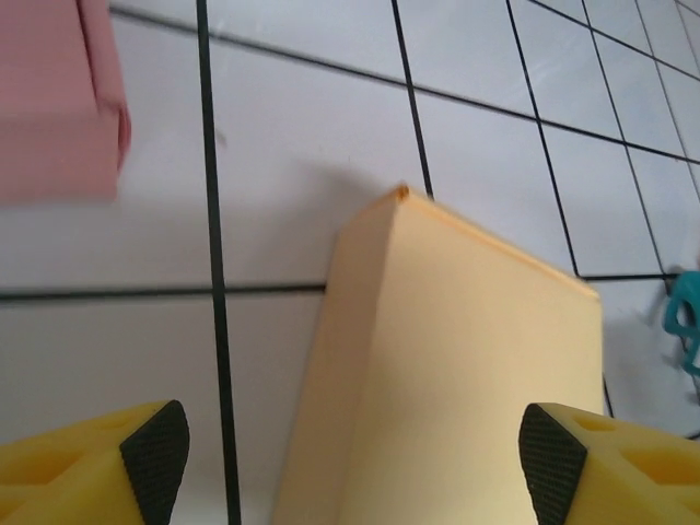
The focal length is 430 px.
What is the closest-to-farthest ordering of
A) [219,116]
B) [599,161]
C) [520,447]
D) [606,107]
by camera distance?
[520,447], [219,116], [599,161], [606,107]

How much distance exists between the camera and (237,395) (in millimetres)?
137

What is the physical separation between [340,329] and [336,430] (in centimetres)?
3.2

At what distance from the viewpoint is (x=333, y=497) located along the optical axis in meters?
0.107

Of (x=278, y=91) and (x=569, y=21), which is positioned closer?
(x=278, y=91)

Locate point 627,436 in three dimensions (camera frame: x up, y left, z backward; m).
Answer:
(-0.029, -0.047, -0.073)

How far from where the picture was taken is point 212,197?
0.490 ft

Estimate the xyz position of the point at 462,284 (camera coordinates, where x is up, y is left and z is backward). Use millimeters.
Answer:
(-6, -37, -139)

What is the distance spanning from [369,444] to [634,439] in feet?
0.196

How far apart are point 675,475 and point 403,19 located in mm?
226

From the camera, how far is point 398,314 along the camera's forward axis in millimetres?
125

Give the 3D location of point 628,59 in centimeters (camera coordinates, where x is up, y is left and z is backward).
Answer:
(17.1, -23.4, -35.7)

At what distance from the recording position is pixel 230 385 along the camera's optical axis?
0.447 ft

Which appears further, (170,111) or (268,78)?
(268,78)

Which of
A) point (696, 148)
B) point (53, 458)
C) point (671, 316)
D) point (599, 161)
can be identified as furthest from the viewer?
point (696, 148)

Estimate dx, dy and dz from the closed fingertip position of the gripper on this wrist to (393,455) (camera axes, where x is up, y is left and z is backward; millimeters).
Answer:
(-16, -10, -19)

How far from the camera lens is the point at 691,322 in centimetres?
29.0

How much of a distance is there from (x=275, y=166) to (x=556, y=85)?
0.222 metres

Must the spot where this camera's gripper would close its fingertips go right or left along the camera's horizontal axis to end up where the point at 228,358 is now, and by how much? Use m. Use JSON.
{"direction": "left", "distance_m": 0.040}

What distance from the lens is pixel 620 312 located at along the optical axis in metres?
0.255

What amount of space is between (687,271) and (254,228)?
0.986ft

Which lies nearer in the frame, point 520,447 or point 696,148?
point 520,447

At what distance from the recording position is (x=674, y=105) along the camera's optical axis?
380 millimetres

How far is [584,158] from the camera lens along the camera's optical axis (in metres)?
0.280

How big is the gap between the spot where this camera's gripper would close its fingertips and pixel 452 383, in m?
0.045

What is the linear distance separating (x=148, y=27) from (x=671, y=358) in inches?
13.03

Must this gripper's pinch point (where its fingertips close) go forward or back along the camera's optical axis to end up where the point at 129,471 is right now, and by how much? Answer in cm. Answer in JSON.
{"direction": "back", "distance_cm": 2.1}
